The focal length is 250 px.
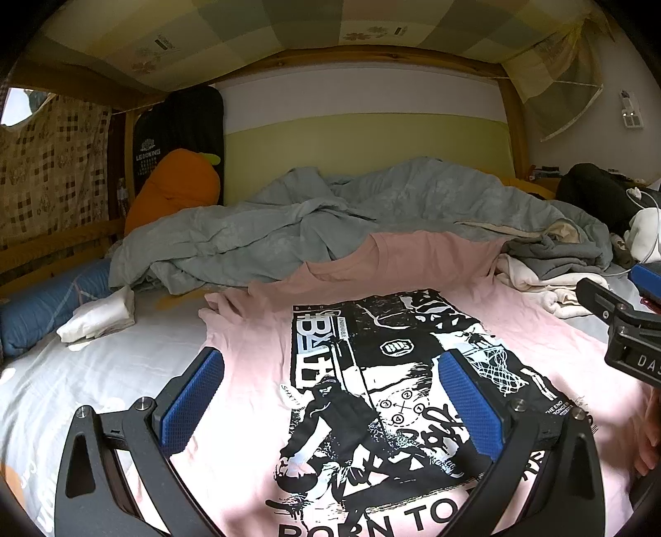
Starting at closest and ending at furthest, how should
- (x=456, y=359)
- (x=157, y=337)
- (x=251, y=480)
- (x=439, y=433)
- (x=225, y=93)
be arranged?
(x=456, y=359)
(x=251, y=480)
(x=439, y=433)
(x=157, y=337)
(x=225, y=93)

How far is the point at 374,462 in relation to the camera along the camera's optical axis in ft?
0.436

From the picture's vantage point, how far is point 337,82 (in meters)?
0.885

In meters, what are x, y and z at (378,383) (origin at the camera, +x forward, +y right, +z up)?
(0.212, 0.044, -0.097)

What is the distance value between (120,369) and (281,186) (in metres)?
0.808

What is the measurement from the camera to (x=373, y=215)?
67.8 centimetres

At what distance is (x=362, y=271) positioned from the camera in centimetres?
49.0

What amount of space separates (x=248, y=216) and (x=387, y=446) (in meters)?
0.645

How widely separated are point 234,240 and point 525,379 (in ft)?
2.154

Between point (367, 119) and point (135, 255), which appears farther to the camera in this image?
point (367, 119)

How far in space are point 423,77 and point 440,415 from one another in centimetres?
130.8

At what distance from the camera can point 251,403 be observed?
199 millimetres

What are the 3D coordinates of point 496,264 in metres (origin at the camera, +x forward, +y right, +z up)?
(0.391, 0.305, 0.020)

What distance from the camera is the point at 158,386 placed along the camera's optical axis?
8.49 inches

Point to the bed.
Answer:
[103, 371]

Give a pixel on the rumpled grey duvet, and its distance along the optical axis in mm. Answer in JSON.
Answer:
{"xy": [330, 206], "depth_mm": 645}

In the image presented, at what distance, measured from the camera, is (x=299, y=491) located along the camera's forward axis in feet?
0.376

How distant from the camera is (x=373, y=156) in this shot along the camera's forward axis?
98.1 cm

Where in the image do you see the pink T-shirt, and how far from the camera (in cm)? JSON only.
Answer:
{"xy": [256, 363], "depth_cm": 26.0}

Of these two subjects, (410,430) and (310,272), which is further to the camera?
(310,272)
